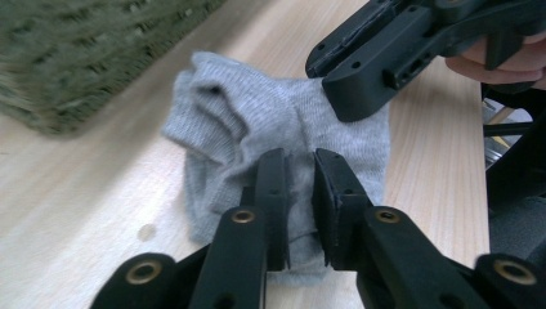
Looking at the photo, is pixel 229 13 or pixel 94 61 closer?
pixel 94 61

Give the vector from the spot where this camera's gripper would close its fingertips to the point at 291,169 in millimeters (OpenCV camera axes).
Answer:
(-3, -2, -19)

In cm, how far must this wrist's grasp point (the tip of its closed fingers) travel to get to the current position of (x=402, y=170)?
7.6

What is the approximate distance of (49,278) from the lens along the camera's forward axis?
0.295 ft

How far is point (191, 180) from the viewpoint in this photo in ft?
0.347

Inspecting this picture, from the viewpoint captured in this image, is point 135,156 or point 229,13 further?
point 229,13

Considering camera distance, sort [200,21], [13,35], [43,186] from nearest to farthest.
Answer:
1. [13,35]
2. [43,186]
3. [200,21]

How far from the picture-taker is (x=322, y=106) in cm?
9.1

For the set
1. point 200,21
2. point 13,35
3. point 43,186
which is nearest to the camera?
point 13,35

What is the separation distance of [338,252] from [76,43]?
0.111 m

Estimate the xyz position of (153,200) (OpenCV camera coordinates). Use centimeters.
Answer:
(-4.8, 1.8, 11.2)

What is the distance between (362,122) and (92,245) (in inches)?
4.08

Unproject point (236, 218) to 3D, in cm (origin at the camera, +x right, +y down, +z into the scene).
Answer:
(-0.8, 1.4, 6.3)

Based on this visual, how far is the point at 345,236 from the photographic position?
70 mm

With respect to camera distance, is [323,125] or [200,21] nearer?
[323,125]

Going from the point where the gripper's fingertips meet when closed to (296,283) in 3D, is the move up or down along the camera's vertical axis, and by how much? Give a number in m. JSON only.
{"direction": "down", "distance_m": 0.041}

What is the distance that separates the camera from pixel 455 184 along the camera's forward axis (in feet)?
0.531

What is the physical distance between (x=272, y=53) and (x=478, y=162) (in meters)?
0.149

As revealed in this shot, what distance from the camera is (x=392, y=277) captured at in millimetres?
51

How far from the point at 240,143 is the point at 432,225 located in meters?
0.115

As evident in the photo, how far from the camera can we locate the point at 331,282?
4.40 inches

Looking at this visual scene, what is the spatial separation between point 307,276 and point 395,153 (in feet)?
0.303

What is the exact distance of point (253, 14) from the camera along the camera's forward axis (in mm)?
191

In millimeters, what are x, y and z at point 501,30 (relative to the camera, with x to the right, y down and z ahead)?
(74, -40, 89)

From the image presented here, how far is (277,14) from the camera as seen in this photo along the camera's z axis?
0.199m

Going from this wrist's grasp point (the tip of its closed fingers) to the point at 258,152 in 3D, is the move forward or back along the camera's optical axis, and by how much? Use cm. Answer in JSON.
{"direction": "back", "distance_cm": 2.8}

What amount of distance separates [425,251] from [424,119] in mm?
156
